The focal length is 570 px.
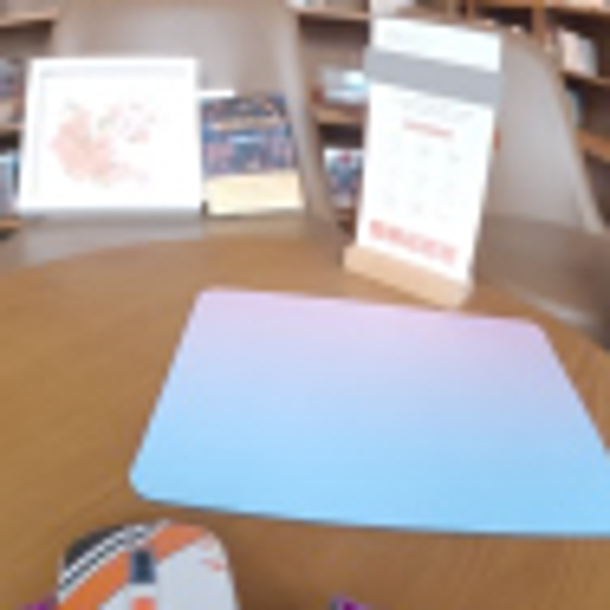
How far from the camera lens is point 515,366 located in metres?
0.365

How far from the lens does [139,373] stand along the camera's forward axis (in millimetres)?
316

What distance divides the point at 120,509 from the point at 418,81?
1.158 ft

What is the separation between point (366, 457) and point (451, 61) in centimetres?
28.5

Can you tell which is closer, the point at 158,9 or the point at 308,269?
the point at 308,269

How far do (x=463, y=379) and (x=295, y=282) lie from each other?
15.8cm

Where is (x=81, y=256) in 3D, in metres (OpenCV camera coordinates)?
(-0.187, -0.046, 0.456)

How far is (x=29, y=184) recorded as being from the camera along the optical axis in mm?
794

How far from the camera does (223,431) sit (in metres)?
0.276

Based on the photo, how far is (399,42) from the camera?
1.293ft

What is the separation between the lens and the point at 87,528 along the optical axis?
21.2cm

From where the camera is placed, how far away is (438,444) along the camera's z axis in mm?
286

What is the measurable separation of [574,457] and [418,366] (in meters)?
0.113

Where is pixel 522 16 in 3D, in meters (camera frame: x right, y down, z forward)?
(1.398, -1.800, 2.952)

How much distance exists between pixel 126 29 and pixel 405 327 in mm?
812

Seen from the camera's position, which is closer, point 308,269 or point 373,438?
point 373,438

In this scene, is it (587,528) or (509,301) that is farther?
(509,301)

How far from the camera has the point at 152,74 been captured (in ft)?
2.865

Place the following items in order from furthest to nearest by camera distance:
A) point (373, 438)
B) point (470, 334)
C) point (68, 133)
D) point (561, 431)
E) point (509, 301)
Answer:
point (68, 133) → point (509, 301) → point (470, 334) → point (561, 431) → point (373, 438)

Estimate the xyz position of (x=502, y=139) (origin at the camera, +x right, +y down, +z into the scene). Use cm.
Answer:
(41.9, -35.1, 109.9)

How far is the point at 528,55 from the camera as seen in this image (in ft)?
3.662

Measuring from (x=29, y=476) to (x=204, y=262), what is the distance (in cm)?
26.0

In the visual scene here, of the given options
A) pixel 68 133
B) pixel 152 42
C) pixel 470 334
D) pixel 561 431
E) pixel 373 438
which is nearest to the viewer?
pixel 373 438
